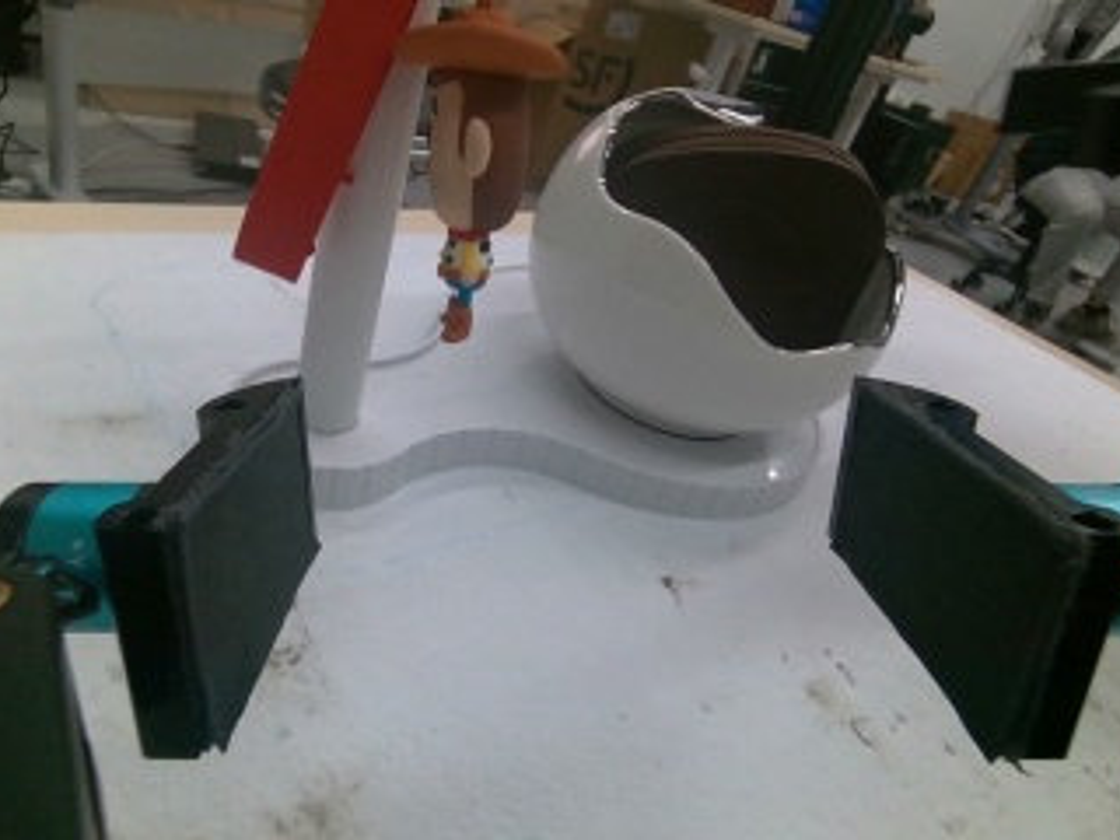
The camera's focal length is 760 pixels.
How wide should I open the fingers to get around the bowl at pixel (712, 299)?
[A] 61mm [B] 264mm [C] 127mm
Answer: C
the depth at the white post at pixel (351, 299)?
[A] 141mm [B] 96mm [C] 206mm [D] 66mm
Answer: C
